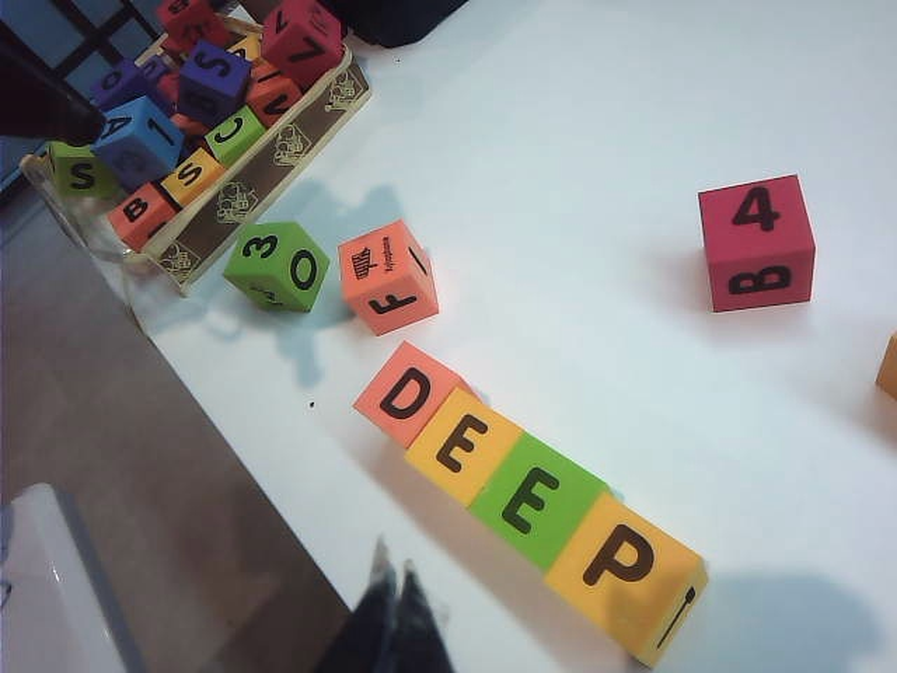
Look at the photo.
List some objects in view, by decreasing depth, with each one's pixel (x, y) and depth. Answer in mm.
green letter block: [77, 171], 643 mm
green letter block: [236, 135], 581 mm
blue letter block: [213, 82], 581 mm
red letter block: [143, 212], 577 mm
yellow letter block: [199, 170], 576 mm
blue letter block: [138, 142], 563 mm
red letter block: [302, 38], 558 mm
green letter block: [276, 265], 470 mm
red letter block: [387, 279], 420 mm
orange letter block: [411, 386], 369 mm
yellow letter block: [466, 440], 340 mm
red letter block: [760, 248], 331 mm
green letter block: [537, 498], 310 mm
yellow letter block: [634, 581], 276 mm
black object: [44, 105], 247 mm

